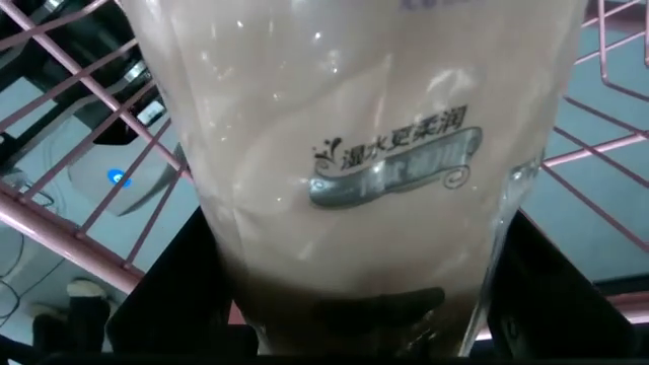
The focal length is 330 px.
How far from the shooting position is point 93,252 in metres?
0.138

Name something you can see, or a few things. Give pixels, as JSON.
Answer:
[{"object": "tissue pack", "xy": [385, 152]}]

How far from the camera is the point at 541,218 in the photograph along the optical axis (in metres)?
1.060

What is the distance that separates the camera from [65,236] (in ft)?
0.429

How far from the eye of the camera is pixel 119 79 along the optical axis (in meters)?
0.614

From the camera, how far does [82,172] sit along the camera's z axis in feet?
2.443

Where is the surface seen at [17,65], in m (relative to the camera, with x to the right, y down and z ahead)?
(-0.475, -0.185, 0.530)

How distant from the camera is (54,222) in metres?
0.129

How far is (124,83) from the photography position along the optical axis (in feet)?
2.014

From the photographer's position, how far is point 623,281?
4.175 ft

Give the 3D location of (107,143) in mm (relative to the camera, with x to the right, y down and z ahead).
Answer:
(-457, -84, 724)
